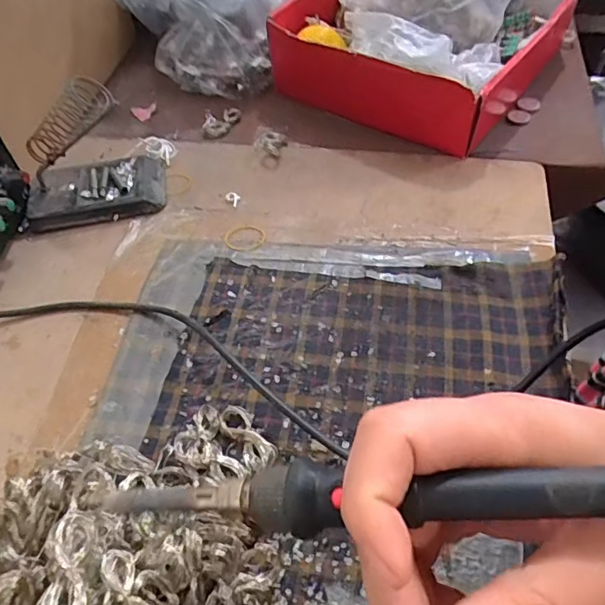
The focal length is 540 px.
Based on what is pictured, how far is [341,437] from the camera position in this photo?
314 mm

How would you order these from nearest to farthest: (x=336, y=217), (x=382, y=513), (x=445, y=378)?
1. (x=382, y=513)
2. (x=445, y=378)
3. (x=336, y=217)

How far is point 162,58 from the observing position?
556 millimetres

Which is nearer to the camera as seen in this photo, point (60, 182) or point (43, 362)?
point (43, 362)

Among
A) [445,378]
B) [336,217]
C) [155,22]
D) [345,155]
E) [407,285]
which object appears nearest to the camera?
[445,378]

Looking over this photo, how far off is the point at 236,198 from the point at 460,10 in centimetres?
24.6

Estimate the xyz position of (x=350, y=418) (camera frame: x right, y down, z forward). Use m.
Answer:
(0.029, 0.068, 0.320)

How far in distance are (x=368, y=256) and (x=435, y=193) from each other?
89mm

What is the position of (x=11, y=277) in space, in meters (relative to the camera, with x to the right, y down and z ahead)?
(-0.220, -0.019, 0.411)

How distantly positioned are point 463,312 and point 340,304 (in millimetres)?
83

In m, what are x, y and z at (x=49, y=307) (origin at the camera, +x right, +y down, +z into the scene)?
(-0.180, 0.003, 0.386)

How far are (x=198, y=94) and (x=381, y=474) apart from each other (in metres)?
0.49

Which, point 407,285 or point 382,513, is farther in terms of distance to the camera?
point 407,285

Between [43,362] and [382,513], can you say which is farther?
[43,362]

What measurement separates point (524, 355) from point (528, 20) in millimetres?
365

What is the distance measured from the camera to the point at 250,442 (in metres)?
0.31

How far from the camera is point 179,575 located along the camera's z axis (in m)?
0.24

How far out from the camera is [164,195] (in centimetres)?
45.1

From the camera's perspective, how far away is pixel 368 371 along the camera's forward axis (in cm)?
34.0

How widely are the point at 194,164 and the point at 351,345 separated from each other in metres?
0.24

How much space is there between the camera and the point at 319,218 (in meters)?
0.43

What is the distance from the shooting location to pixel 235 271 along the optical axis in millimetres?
398

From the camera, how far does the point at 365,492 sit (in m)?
0.14
